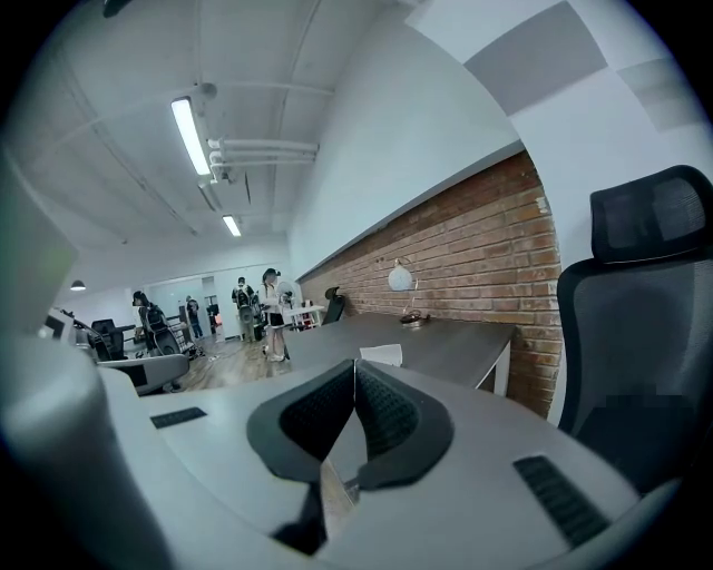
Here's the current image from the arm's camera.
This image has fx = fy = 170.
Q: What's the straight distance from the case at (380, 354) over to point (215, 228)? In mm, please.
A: ~5766 mm
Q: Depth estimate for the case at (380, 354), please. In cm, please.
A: ~59.7 cm
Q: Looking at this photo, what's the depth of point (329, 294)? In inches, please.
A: ~81.2 in
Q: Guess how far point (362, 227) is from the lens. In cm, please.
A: ~124.6 cm
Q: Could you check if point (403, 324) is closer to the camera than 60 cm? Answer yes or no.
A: no
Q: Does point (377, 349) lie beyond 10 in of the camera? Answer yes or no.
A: yes
